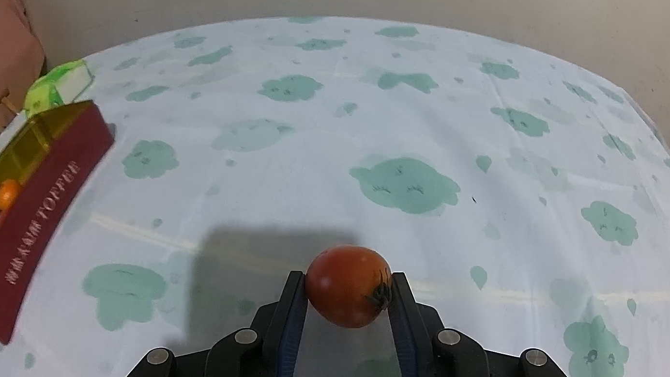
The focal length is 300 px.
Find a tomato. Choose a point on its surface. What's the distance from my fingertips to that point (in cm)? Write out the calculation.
Where the fingertips would meet: at (347, 285), depth ≈ 12.9 cm
Tomato: at (348, 280), depth ≈ 10.3 cm
Ahead = object depth − fingertip depth = 10.3 − 12.9 = -2.6 cm
Right of the fingertips ≈ 0.0 cm
Down from the fingertips ≈ -0.9 cm
Straight-line distance = √(ahead² + right² + down²) = √((-2.6)² + 0.0² + (-0.9)²) = 2.8 cm
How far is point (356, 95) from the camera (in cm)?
25.9
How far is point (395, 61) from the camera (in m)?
0.312
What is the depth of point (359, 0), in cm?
74.1
